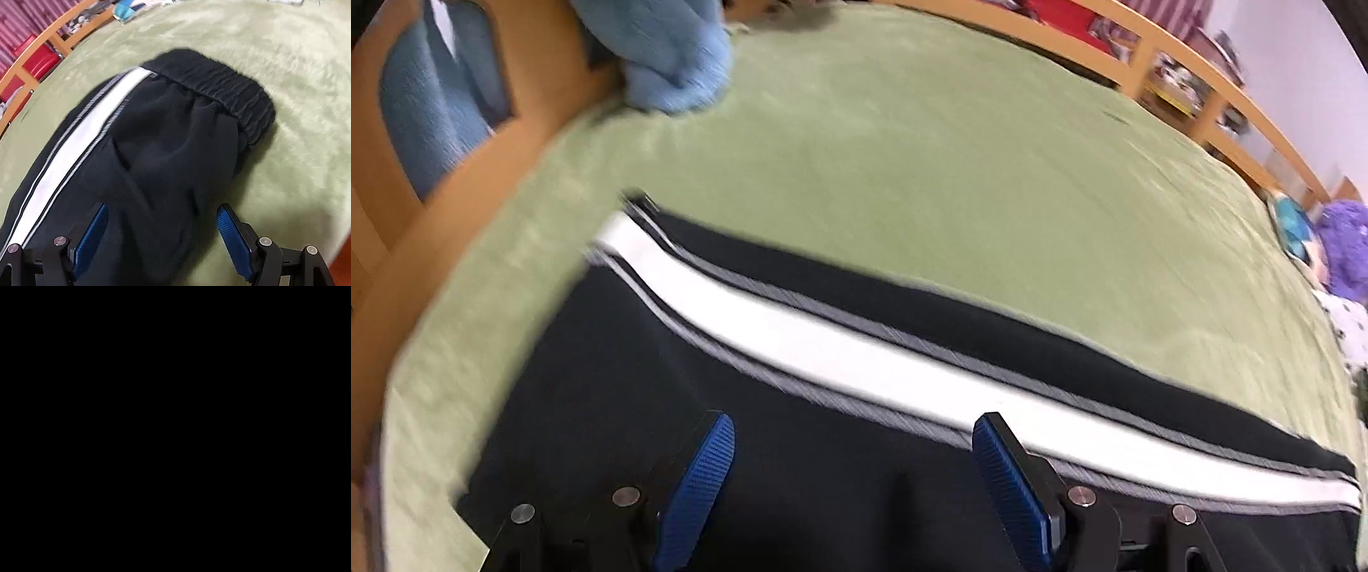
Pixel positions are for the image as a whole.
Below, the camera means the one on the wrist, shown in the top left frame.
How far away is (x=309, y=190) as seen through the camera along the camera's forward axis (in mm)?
107

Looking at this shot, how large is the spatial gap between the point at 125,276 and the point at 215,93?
0.536ft

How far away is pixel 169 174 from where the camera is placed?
0.403 ft

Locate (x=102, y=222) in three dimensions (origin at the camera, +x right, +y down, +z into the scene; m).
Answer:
(-0.043, 0.047, 0.091)

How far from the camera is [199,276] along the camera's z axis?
0.104 meters

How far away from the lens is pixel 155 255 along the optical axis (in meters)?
0.109

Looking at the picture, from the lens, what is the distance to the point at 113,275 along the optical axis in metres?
0.103

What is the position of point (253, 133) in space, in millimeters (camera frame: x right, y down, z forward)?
(59, -8, 124)

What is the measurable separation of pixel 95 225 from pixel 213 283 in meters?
0.095

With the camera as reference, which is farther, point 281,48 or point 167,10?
point 167,10

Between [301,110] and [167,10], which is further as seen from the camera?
[167,10]

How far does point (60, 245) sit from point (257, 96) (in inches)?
6.49

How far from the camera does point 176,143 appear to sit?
138 millimetres

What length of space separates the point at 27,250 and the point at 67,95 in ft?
1.657

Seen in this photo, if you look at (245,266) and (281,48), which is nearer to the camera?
(245,266)

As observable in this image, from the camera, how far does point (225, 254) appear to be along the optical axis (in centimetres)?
10.8

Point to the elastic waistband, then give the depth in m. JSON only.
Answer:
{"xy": [233, 95], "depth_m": 0.134}

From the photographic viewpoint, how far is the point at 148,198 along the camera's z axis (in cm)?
12.4
